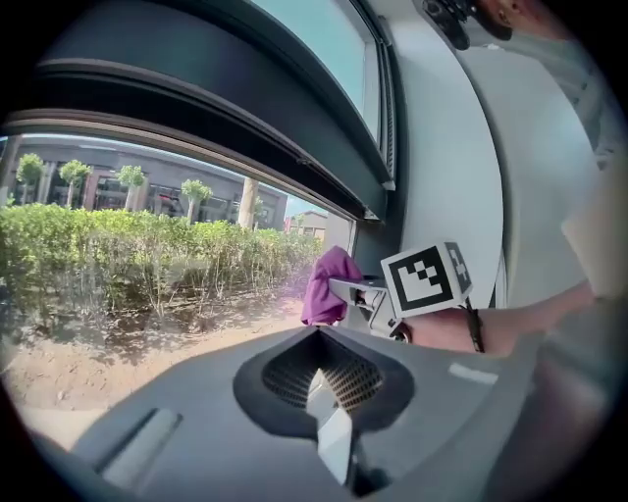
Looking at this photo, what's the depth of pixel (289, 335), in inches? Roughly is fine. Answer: It's roughly 3 in from the lens.
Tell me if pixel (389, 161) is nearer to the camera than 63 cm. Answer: yes
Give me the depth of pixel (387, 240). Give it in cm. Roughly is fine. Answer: It's roughly 35 cm from the lens.
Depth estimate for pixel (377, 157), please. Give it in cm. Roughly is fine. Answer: Somewhere near 22 cm.
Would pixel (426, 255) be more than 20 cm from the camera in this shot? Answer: no
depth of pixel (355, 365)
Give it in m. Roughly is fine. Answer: I'd estimate 0.07 m.
